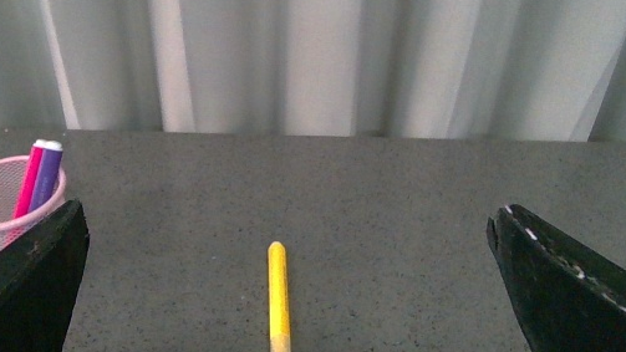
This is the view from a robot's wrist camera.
1. Is the yellow marker @ (278,312) within a radius of 0.5 m around the gripper fingertips?
[A] Yes
[B] No
A
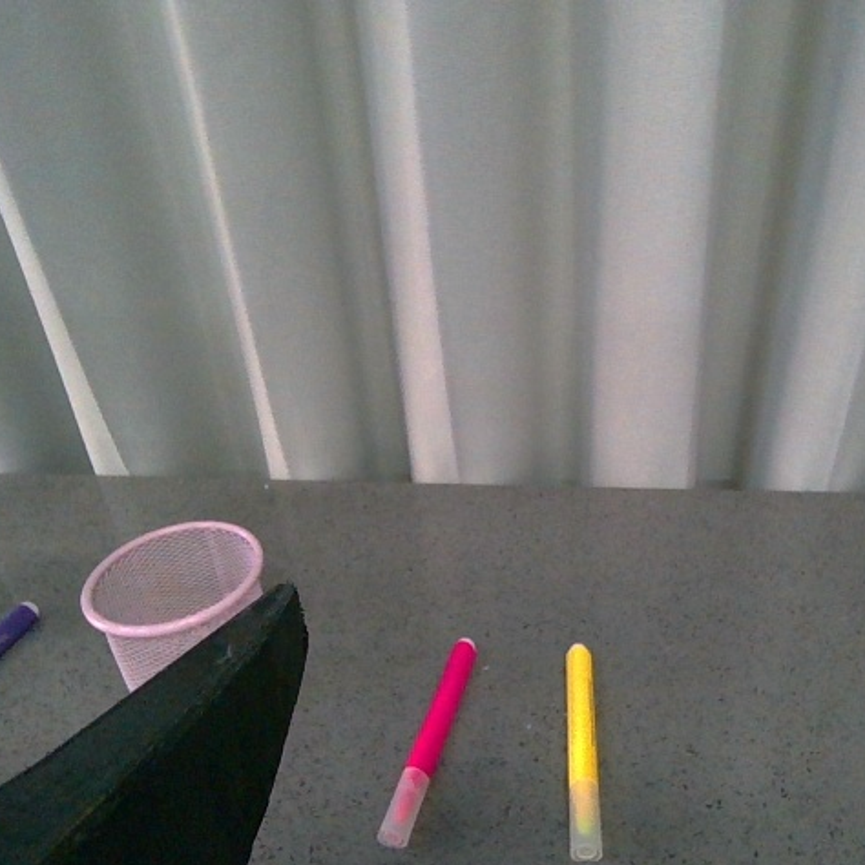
2. Is the cup @ (170,594) within a radius of 0.19 m around the gripper fingertips?
[A] Yes
[B] No
B
